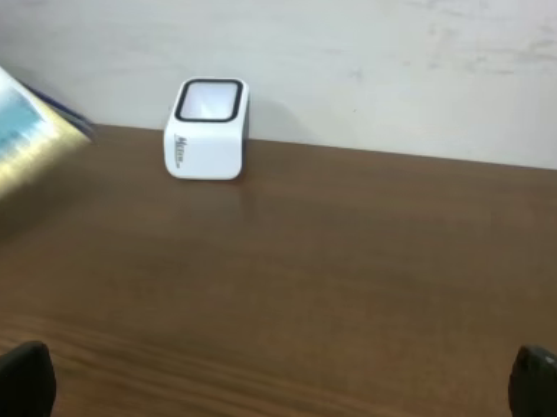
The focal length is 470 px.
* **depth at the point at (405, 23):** 540 mm
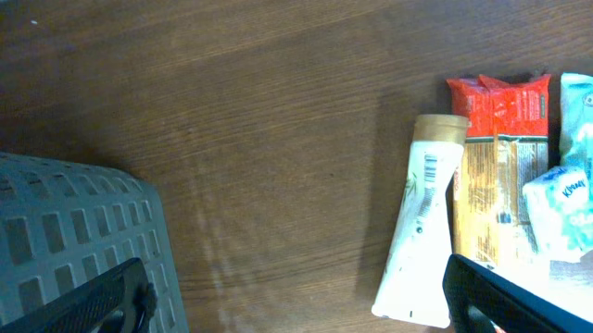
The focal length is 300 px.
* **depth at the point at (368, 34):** 335 mm
